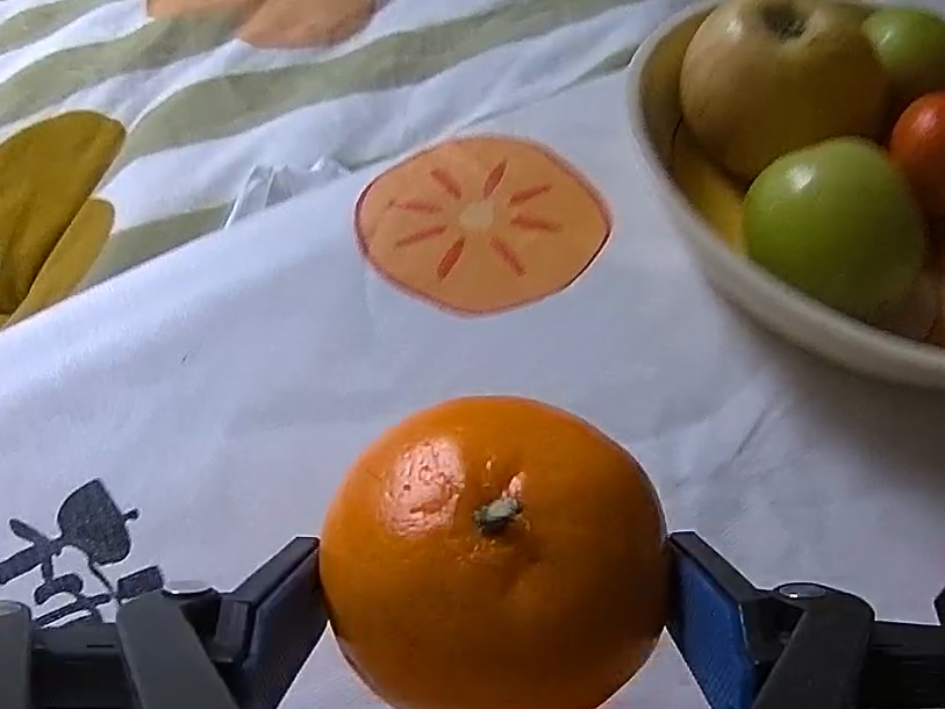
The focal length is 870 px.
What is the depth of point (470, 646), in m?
0.121
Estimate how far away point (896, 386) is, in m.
0.251
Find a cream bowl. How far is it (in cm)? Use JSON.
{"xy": [803, 319], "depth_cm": 22.7}
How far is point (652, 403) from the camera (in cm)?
24.7
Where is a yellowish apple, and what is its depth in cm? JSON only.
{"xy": [780, 86], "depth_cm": 25.8}
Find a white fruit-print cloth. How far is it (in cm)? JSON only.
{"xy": [234, 388], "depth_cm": 25.0}
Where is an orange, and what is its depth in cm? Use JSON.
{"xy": [495, 560], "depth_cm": 12.3}
